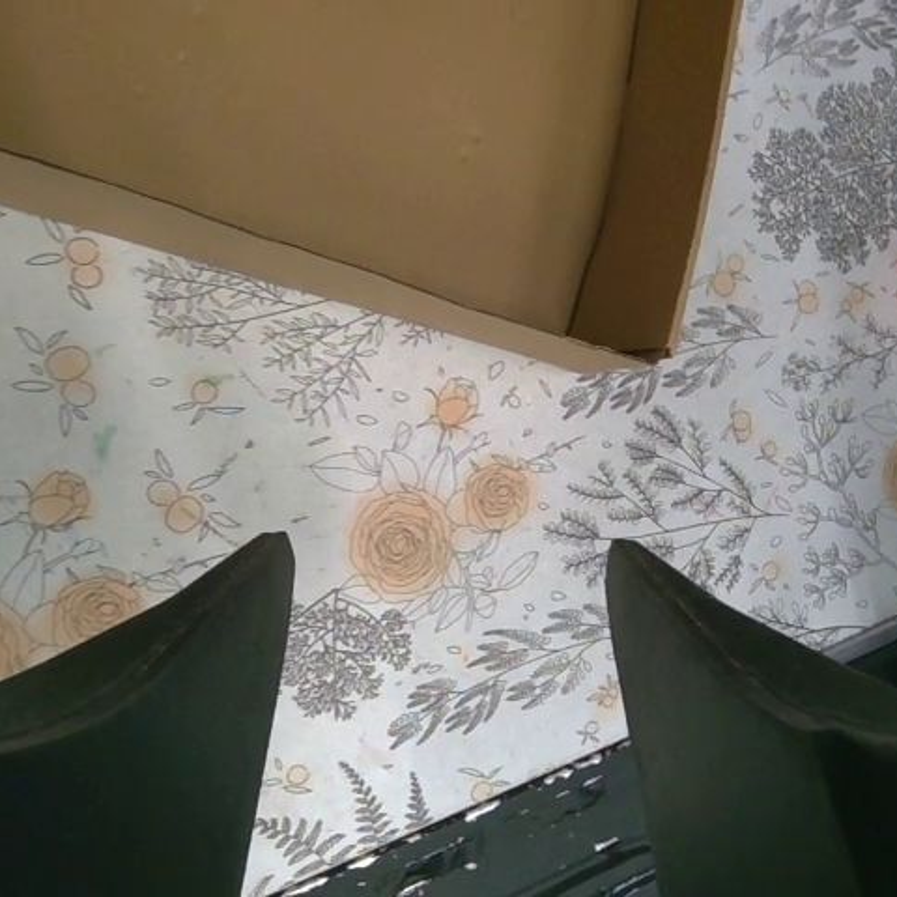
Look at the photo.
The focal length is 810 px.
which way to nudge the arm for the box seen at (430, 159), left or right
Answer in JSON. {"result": "left"}
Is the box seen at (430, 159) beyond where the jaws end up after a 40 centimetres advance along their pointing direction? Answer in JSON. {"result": false}
